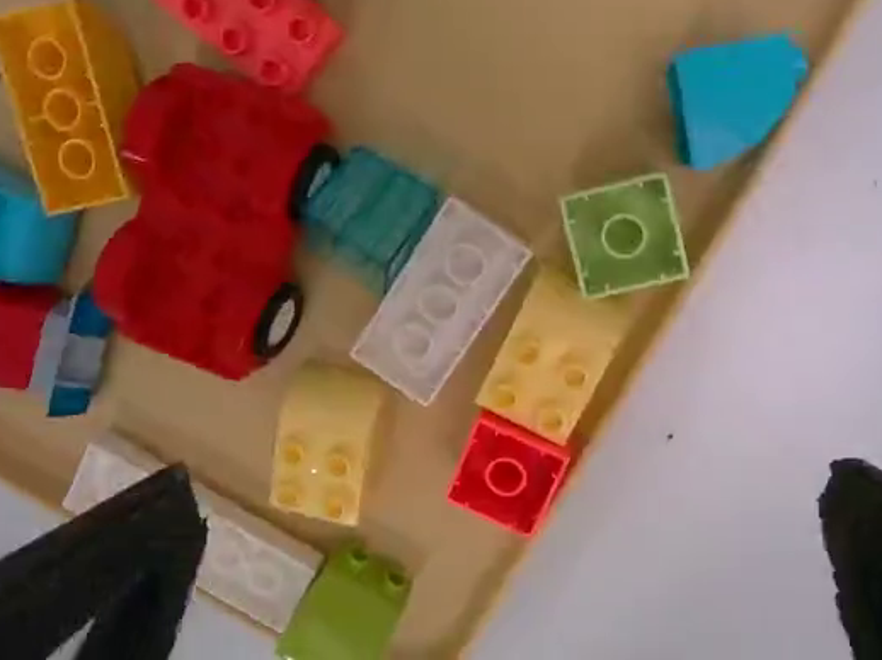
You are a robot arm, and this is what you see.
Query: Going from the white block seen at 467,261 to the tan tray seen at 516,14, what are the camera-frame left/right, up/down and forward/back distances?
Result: right by 0.016 meters; up by 0.078 meters; back by 0.006 meters
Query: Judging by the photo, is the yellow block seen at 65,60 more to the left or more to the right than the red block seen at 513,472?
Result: left
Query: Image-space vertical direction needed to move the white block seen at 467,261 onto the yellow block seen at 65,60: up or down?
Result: up
